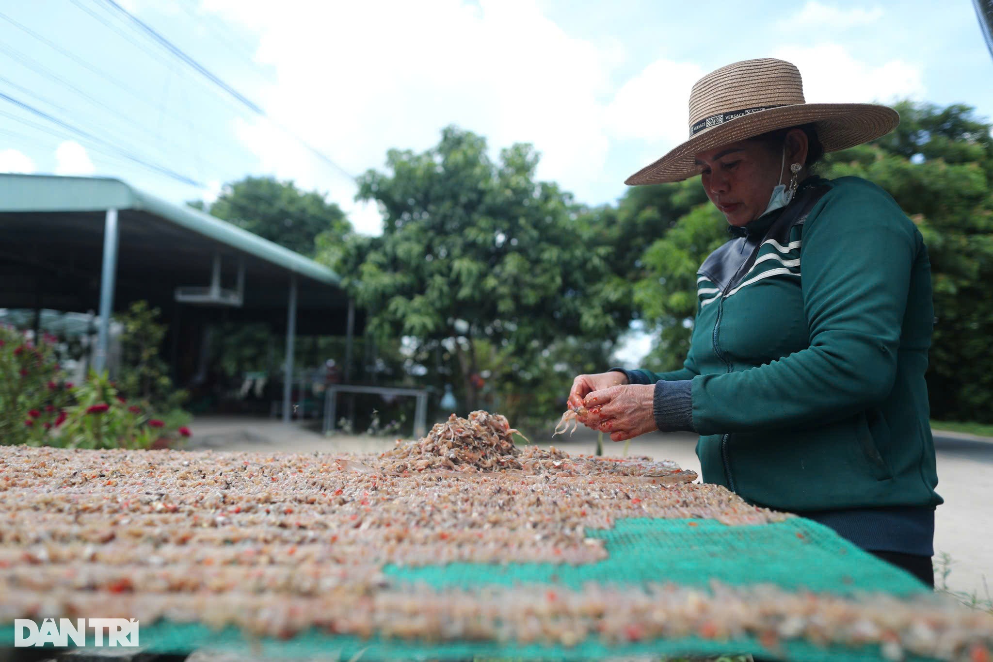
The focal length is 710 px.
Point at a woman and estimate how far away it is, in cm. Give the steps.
Pixel: (795, 322)
Edges: (748, 63), (843, 536)
Size in the image = sqrt((843 - 748)^2 + (536 - 63)^2) = 482 px
Real size: about 69.8 cm
Depth = focal length * real size / size in the image = 710 * 69.8 / 482 = 102.8 cm
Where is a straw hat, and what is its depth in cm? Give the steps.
Pixel: (761, 113)
Edges: (629, 177), (893, 109)
Size in the image = sqrt((893 - 629)^2 + (177 - 109)^2) = 273 px
Real size: about 46.4 cm
Depth = focal length * real size / size in the image = 710 * 46.4 / 273 = 120.7 cm
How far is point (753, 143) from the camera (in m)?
1.184
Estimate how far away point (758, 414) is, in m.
0.964
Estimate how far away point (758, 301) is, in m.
1.074
